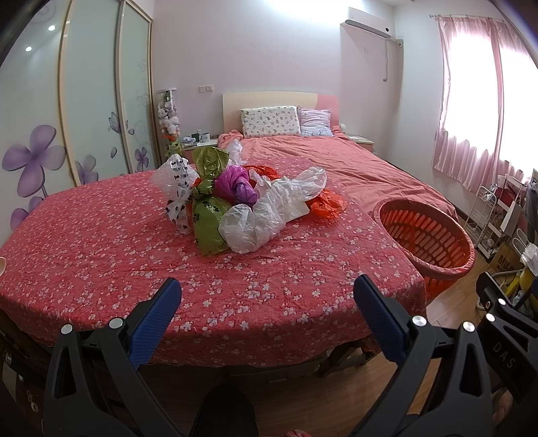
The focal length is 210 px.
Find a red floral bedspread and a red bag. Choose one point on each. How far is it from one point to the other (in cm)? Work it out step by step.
Red floral bedspread: at (98, 248), depth ≈ 25.7 cm
Red bag: at (328, 205), depth ≈ 33.2 cm
Offset in the image plane ≈ 38.8 cm
Depth offset = 33.2 - 25.7 = 7.5 cm
Total distance = √(offset in the image plane² + depth offset²) = √(38.8² + 7.5²) = 39.5 cm
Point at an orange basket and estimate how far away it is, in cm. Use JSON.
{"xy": [437, 246], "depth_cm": 41.1}
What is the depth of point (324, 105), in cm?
236.4
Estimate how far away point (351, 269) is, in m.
0.233
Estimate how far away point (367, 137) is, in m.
2.774
